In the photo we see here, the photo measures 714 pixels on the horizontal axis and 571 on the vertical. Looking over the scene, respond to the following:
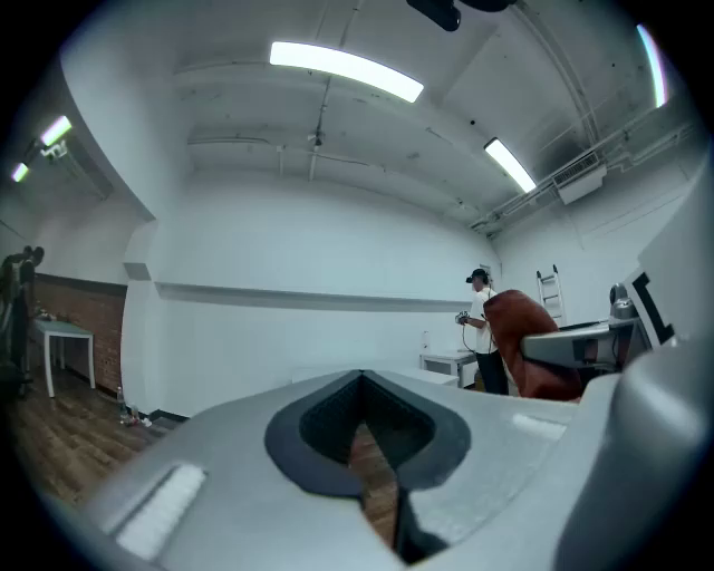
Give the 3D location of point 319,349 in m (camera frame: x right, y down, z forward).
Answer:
(-0.392, 0.635, 1.582)

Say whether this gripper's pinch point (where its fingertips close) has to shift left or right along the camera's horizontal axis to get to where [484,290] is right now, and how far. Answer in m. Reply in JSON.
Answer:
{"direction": "right", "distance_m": 1.243}

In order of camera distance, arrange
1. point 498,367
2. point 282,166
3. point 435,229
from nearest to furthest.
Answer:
1. point 498,367
2. point 282,166
3. point 435,229

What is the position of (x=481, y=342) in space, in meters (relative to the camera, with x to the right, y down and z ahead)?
(1.143, 0.538, 1.329)

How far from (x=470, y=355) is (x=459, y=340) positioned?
29.95 inches

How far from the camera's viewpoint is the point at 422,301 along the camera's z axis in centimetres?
214.5

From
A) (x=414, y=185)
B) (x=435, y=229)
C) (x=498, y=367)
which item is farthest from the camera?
(x=435, y=229)

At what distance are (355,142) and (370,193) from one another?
0.70 meters

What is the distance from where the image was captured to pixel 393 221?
7.032 feet

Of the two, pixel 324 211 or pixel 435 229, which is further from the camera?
pixel 435 229

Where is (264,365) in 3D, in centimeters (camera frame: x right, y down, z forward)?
(-88.2, 74.7, 136.9)

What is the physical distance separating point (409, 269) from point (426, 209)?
123.5 cm

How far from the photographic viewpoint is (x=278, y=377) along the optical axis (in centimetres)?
138.2

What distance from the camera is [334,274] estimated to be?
5.487 ft

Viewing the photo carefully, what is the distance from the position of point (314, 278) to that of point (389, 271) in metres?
0.86

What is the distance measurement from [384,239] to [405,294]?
2.381ft

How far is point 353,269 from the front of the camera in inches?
69.34

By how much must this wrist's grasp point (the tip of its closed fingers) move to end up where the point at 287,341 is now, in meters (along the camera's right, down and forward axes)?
(-0.698, 0.487, 1.387)

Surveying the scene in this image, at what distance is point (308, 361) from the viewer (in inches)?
59.63

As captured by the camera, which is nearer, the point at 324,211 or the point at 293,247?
the point at 293,247

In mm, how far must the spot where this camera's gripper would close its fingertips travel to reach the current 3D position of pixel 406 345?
2004

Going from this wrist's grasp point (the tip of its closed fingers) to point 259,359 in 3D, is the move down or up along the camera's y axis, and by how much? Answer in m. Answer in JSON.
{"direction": "down", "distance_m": 0.641}

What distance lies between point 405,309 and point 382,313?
334 millimetres

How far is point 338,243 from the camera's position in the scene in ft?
5.84

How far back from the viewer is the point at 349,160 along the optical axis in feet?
5.31

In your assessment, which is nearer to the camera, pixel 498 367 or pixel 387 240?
pixel 498 367

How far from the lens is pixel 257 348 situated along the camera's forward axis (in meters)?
1.38
